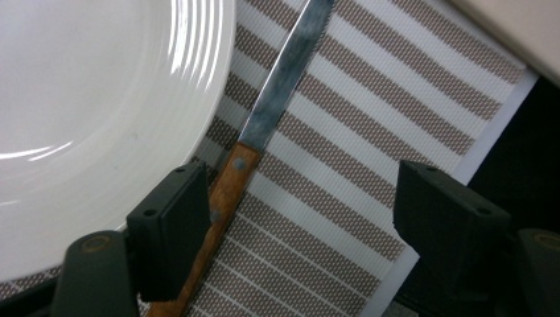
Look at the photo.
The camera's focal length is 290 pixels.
Of pixel (x=521, y=144) and pixel (x=462, y=208), the one with the larger depth is pixel (x=521, y=144).
The distance between the lens and the wooden handle near (x=226, y=192) is 145 mm.
From where the picture was taken, the blade near (x=284, y=73) is about 153 mm away.
Along the camera's viewing axis, pixel (x=363, y=164) is 158 mm out.
Measured from the camera, pixel (x=213, y=139) is 152 mm away.
Pixel (x=395, y=112) has a depth from the camera of 159 mm.
The real-world distance between the wooden handle near (x=226, y=192) and pixel (x=363, y=164) is approximately 76 mm.
The photo places pixel (x=408, y=50) at a depth of 159 mm.
